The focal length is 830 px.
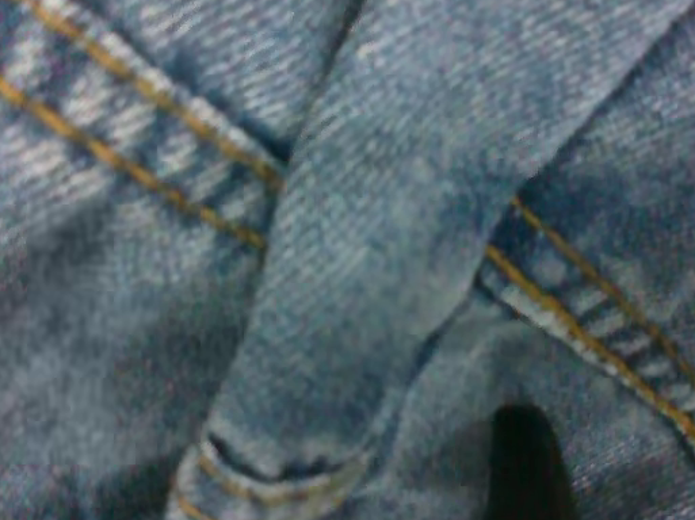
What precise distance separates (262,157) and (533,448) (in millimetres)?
56

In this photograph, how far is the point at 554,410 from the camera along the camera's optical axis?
12.0 cm

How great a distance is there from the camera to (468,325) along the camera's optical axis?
12.1cm

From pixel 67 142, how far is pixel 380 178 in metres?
0.045

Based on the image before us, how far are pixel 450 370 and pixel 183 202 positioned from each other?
0.046 metres

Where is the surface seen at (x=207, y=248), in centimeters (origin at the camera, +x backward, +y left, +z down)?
(-12.2, 2.0, -0.2)

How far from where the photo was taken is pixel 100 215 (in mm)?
121

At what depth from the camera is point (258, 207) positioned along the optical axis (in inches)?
4.78

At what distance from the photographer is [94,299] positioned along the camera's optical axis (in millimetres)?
124

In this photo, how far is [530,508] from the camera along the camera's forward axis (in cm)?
9.5

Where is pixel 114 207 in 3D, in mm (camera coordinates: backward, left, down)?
(-121, 33, -7)

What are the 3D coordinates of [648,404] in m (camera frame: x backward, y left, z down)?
(-0.121, -0.045, 0.021)

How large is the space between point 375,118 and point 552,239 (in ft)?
0.101

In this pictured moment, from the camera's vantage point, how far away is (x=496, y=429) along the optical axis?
4.65 inches

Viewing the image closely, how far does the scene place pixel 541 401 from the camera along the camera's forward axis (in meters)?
0.120

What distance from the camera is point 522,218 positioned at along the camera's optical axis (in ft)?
0.387

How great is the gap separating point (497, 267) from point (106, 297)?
5.7 cm
